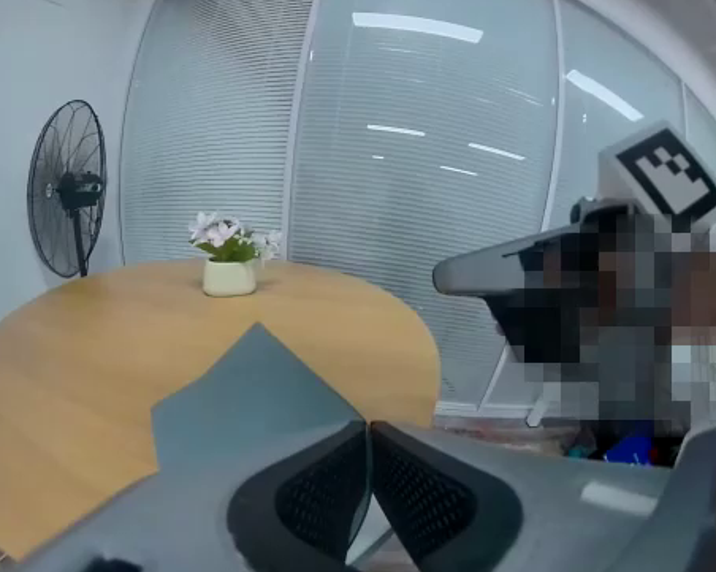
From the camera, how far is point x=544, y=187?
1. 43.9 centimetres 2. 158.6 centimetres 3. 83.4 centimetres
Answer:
3
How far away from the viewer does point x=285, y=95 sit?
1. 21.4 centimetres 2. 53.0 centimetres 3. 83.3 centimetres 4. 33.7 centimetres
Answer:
3
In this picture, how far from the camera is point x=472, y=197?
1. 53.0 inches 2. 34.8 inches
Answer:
2
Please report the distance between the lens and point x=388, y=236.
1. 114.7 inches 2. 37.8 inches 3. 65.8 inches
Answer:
2
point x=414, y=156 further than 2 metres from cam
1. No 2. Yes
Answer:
1
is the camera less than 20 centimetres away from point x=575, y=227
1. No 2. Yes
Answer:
2
